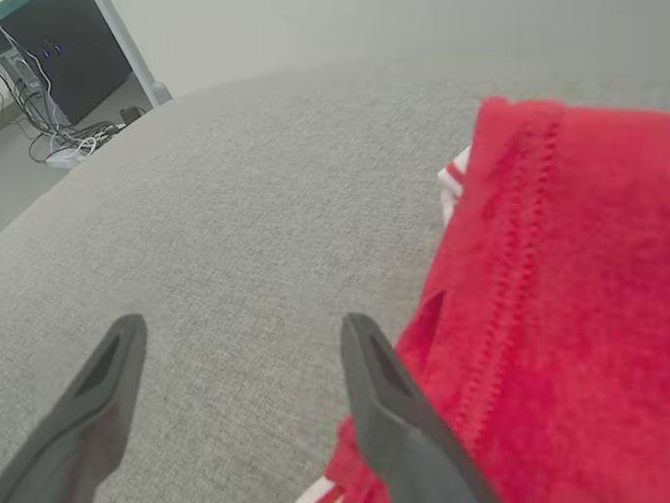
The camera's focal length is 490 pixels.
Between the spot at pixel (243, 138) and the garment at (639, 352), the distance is 282 mm.
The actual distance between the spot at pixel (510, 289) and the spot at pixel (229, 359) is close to 108 mm.
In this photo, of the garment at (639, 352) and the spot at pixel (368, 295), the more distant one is the spot at pixel (368, 295).
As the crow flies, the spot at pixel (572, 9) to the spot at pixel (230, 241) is 560 mm.
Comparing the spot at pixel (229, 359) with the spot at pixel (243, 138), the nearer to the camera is the spot at pixel (229, 359).
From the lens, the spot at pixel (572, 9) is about 624 mm away.
